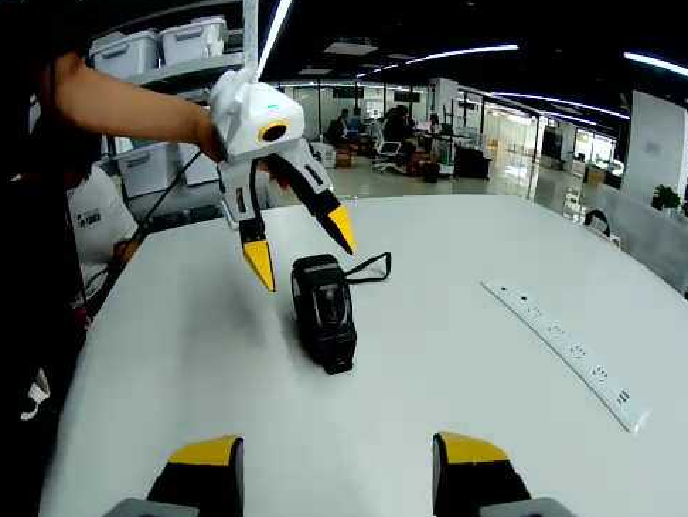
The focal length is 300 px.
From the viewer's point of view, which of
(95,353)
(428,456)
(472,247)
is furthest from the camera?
(472,247)

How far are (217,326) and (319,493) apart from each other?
0.223m

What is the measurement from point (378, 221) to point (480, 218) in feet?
0.850

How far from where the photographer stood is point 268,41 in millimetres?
3846

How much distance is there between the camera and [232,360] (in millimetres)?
271

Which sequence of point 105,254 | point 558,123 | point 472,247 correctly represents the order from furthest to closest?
point 558,123, point 105,254, point 472,247

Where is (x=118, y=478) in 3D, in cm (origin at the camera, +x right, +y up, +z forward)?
(-18.3, -16.7, 13.6)

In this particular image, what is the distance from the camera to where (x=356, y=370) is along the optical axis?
0.860ft

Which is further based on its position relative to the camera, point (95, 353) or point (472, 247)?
point (472, 247)

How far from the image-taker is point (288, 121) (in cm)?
23.9

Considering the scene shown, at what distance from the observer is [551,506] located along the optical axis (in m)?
0.040

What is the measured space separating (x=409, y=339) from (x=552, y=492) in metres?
0.211

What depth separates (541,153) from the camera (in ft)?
16.908

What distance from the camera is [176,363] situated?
0.261 m

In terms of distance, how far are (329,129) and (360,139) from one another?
2.546 feet

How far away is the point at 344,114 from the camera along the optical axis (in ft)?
18.475

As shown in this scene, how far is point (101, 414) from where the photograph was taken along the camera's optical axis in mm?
188

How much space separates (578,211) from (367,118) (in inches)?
174.49

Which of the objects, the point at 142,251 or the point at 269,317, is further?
the point at 142,251

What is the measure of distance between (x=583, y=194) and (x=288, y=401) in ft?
19.432

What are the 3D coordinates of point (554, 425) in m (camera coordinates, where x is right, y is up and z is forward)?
(0.189, -0.141, 0.185)

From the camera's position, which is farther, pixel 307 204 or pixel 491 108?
pixel 491 108

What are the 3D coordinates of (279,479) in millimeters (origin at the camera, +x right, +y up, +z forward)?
(-46, -153, 164)
